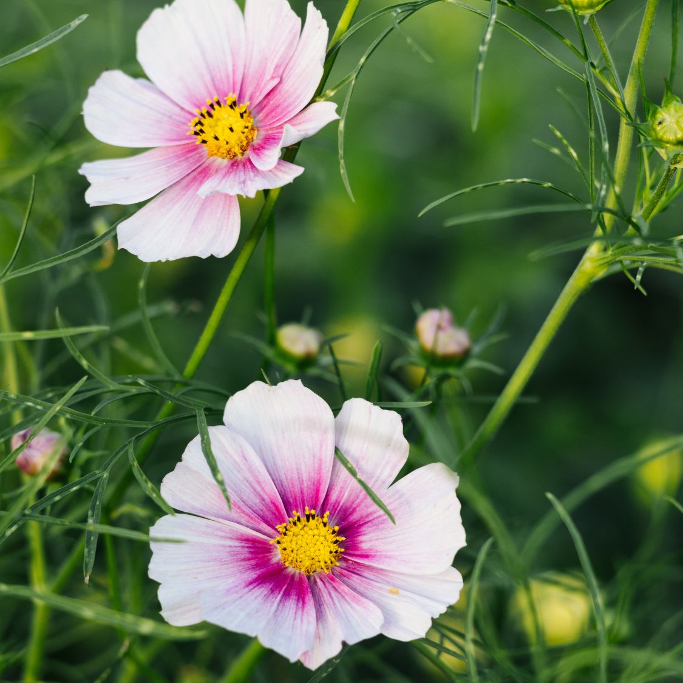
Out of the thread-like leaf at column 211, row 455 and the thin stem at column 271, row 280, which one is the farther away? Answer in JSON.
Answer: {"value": "thin stem"}
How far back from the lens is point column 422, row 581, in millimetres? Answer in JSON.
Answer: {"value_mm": 300}
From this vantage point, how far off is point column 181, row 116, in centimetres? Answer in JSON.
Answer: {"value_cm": 34.7}
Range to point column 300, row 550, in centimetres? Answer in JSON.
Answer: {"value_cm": 31.1}
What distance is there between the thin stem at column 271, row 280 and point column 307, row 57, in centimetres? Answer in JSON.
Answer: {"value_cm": 6.1}
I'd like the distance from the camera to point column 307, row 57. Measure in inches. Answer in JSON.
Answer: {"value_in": 12.0}
